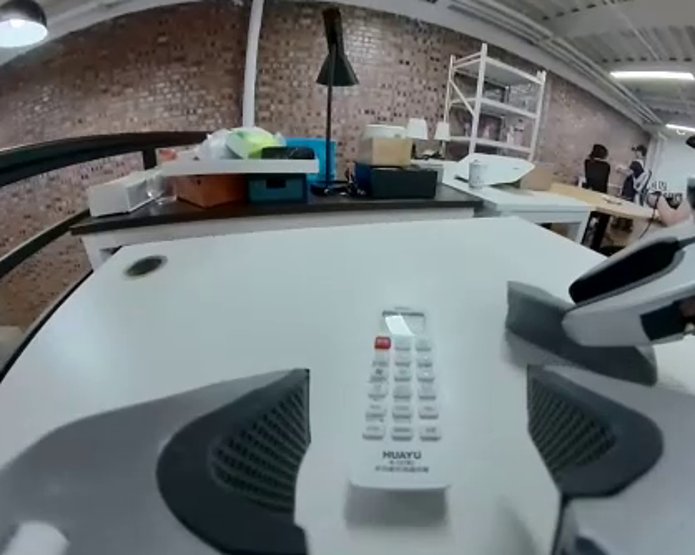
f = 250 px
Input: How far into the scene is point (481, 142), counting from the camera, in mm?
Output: 2022 millimeters, roughly.
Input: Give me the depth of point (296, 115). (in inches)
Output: I'd estimate 89.3 inches.
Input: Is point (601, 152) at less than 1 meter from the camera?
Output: no
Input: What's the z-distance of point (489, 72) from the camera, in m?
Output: It's roughly 1.831 meters from the lens.
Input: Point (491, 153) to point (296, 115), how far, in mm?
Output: roughly 2398 millimeters
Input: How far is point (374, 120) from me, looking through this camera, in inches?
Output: Roughly 93.1 inches from the viewpoint.
